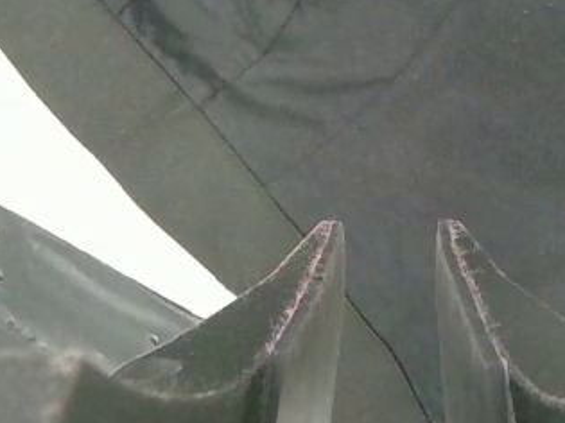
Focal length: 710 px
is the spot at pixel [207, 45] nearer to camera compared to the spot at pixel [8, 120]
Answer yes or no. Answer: yes
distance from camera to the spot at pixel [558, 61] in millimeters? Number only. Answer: 212
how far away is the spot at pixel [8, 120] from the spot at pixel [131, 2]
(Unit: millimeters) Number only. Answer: 95
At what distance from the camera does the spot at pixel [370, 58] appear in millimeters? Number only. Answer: 242
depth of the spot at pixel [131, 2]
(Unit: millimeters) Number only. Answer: 272
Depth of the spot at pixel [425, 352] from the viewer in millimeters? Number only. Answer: 270
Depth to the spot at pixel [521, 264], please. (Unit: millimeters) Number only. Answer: 241
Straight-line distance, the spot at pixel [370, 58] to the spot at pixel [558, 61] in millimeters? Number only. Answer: 65
